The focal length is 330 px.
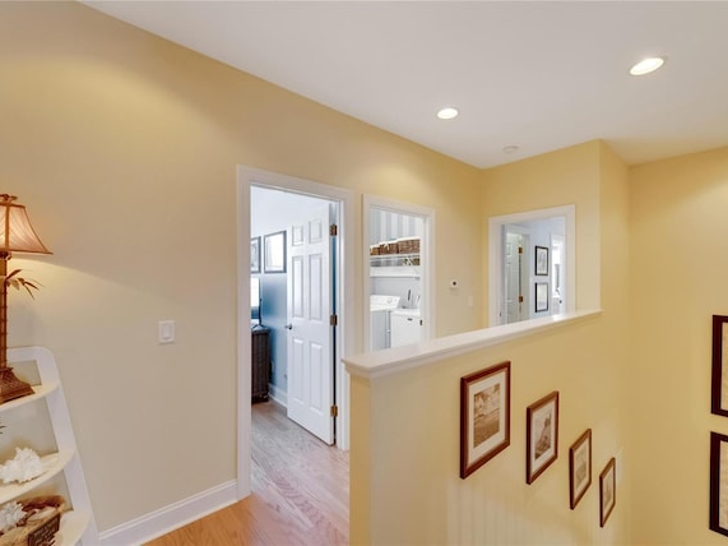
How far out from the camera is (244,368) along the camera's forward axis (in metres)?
2.06

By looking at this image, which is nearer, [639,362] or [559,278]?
[639,362]

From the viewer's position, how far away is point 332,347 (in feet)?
9.09

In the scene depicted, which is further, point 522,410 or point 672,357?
point 672,357

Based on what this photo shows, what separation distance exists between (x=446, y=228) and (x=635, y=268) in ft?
7.06

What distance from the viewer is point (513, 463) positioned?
1690mm

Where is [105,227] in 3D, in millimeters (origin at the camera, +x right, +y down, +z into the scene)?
(-1280, -225, 1640)

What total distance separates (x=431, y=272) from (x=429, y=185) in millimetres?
873

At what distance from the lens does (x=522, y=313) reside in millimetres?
4851

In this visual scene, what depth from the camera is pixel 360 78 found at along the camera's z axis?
212 centimetres

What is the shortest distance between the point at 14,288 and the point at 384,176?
2400 mm

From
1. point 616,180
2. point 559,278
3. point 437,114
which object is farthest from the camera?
point 559,278

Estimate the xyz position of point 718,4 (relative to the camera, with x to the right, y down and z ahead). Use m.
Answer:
(1.66, -1.25, 1.49)

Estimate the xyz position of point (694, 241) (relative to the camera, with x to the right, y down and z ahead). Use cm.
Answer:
(329, -31, 319)

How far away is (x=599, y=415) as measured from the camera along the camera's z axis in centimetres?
278

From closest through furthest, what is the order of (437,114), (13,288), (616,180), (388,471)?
(388,471) < (13,288) < (437,114) < (616,180)

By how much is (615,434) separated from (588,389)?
1134 mm

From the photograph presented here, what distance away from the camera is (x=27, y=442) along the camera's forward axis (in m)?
1.46

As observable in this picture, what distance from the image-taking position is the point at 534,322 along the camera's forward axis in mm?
1968

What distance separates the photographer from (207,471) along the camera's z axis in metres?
1.94

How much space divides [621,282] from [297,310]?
335 cm

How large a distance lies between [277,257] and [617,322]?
12.4ft
